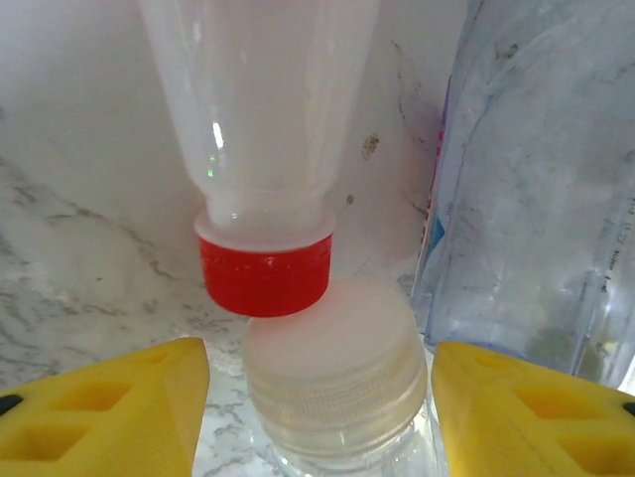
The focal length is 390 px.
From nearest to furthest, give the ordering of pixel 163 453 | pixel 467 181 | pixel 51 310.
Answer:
pixel 163 453
pixel 51 310
pixel 467 181

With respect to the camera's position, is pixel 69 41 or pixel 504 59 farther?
pixel 504 59

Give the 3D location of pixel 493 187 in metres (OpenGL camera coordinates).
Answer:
(0.053, 0.015, -0.116)

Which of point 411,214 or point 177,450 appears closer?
point 177,450

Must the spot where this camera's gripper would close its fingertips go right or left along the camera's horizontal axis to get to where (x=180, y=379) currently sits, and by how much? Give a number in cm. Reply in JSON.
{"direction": "left", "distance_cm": 2.9}

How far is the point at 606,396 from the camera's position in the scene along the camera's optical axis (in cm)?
6.5

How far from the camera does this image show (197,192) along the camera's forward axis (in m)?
0.096

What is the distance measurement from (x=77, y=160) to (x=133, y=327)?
4.3 centimetres

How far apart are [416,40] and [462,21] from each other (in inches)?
0.62

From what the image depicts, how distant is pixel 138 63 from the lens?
8.4 centimetres

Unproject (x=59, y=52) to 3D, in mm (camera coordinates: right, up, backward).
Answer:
(-52, 38, -78)

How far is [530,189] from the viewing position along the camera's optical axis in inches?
4.52

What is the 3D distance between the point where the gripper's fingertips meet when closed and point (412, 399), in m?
0.025

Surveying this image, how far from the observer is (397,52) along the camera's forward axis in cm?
10.3

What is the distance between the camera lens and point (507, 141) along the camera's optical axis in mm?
113

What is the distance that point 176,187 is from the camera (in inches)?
3.68

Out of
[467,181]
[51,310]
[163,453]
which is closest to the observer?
[163,453]

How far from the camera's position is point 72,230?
8.8 centimetres

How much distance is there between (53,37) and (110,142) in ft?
0.073

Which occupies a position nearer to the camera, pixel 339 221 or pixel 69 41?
pixel 69 41

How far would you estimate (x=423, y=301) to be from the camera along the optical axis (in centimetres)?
12.6

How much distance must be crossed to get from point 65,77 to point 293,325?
7.2 centimetres

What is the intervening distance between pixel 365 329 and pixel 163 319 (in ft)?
0.174

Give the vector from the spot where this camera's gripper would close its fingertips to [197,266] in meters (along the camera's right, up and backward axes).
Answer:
(-0.032, 0.022, -0.006)

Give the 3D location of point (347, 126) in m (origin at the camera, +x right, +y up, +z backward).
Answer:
(0.008, 0.029, -0.103)

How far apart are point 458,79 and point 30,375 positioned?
0.450 ft

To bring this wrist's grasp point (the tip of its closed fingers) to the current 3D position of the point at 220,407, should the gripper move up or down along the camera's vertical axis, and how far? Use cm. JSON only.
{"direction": "down", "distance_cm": 2.1}
